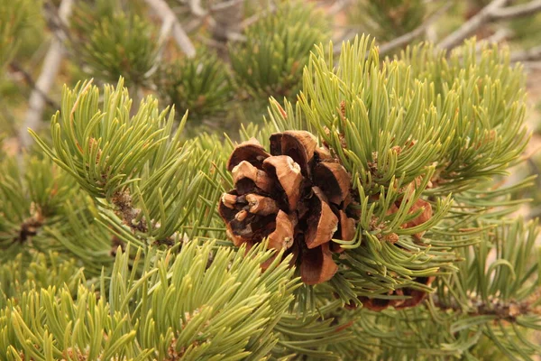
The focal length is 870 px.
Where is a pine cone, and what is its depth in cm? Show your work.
Location: (289, 201)
Endpoints: (244, 142), (336, 268)
Span in pixels = √((336 - 244)² + (268 - 142)²) = 156 px
True span ≈ 5.5 cm
Distance from the camera = focal length × true span / span in pixels = 870 × 5.5 / 156 = 30.7 cm
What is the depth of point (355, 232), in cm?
30.7
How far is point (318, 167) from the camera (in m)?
0.306
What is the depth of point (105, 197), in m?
0.315
